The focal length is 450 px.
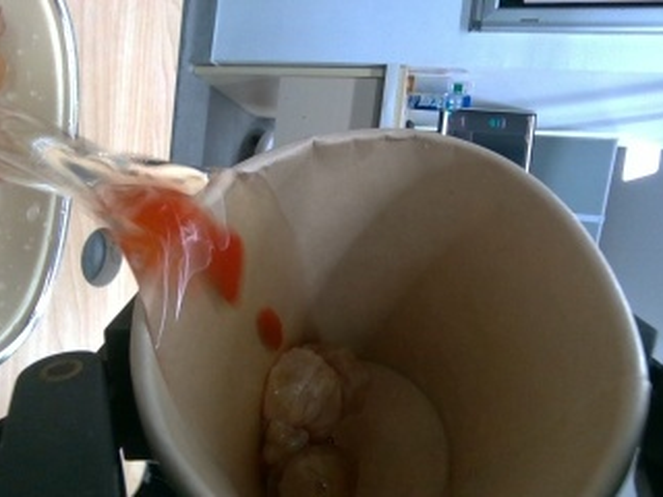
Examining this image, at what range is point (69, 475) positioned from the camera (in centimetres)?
4.8

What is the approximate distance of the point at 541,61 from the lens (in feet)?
4.407

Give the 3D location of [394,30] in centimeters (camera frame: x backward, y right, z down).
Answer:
(-141.8, 19.9, -68.8)

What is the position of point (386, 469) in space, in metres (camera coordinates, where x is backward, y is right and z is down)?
(-0.119, 0.014, 0.058)

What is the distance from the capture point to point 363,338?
14.2 centimetres

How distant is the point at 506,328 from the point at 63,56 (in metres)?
0.162

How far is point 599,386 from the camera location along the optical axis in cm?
7.1

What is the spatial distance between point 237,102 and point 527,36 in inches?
44.16

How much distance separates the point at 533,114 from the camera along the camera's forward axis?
1766mm

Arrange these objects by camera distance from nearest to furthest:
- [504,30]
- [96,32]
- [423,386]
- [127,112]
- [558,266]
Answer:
[558,266], [423,386], [96,32], [127,112], [504,30]

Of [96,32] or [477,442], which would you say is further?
[96,32]

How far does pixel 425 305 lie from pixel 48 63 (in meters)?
0.147

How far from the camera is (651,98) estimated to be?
148.1cm

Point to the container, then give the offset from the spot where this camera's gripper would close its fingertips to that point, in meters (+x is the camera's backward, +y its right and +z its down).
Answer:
(15,311), offset (-0.032, -0.110, 0.014)

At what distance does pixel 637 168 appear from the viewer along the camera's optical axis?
2.187m

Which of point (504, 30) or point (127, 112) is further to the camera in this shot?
point (504, 30)

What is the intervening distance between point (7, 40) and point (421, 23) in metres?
1.459

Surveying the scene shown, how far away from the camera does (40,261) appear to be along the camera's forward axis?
5.96 inches
